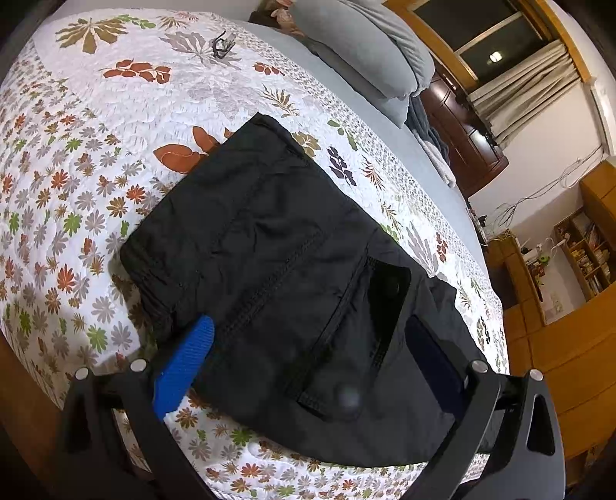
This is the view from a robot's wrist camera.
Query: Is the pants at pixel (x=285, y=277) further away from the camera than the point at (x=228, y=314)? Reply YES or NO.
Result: YES
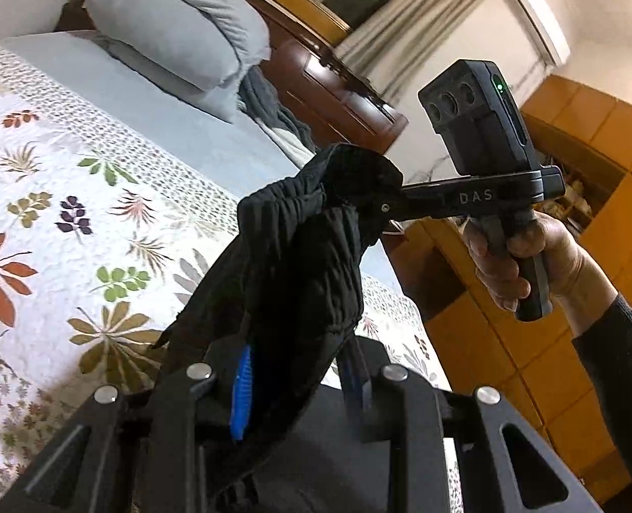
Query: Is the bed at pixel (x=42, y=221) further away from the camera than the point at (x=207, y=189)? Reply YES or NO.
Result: NO
